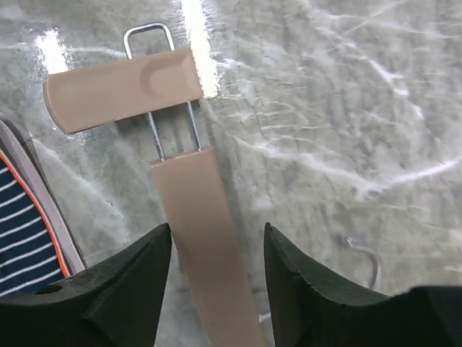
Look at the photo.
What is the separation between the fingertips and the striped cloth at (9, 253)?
Close to 0.101 m.

